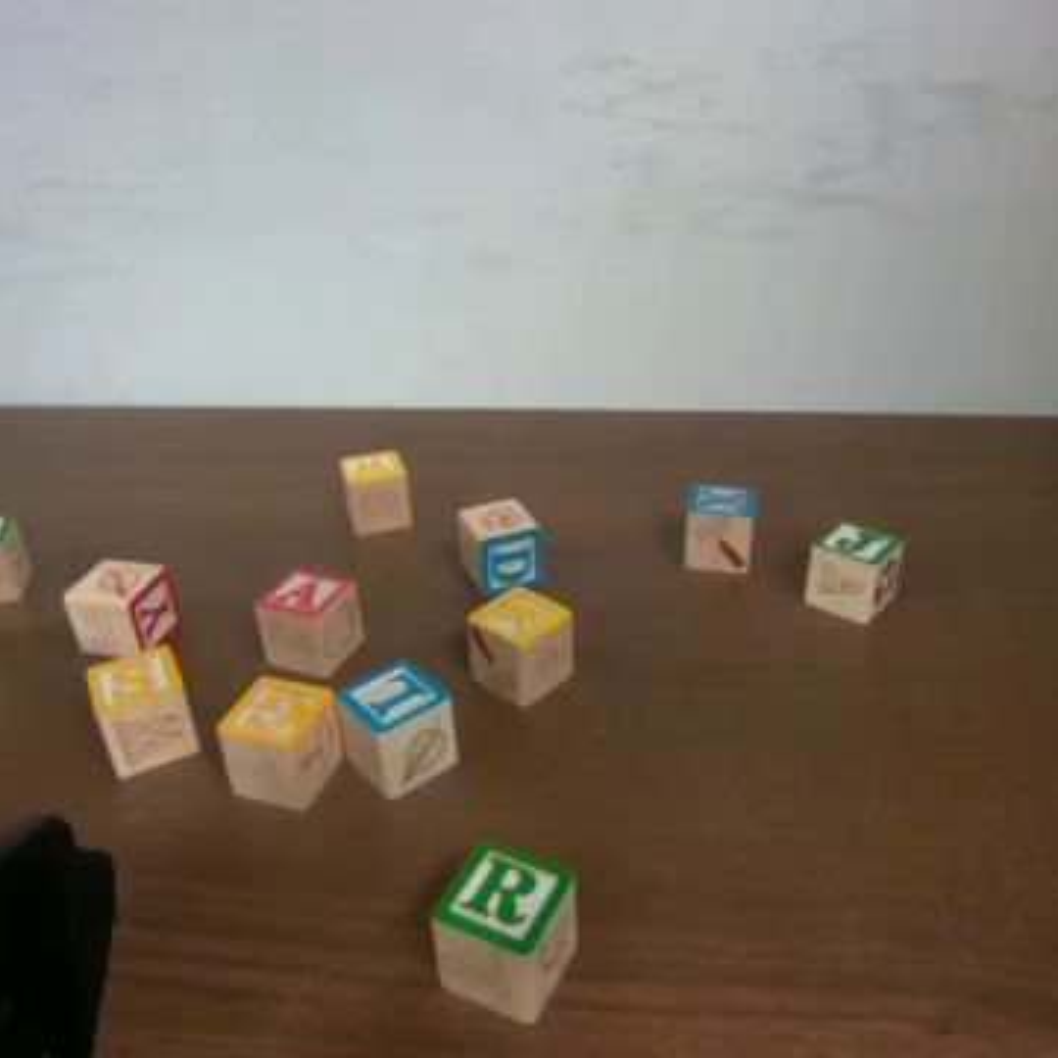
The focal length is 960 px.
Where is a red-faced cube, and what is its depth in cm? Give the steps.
Location: (307, 606)
Edge pixels: (263, 631), (358, 614)
Size in the image = √((358 - 263)² + (631 - 614)²) = 97 px
Real size ≈ 3.9 cm
Distance from the camera = focal length · real size / size in the image = 960 · 3.9 / 97 = 38.6 cm
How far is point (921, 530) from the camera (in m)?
0.486
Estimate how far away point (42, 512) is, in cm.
52.6
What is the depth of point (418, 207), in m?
0.578
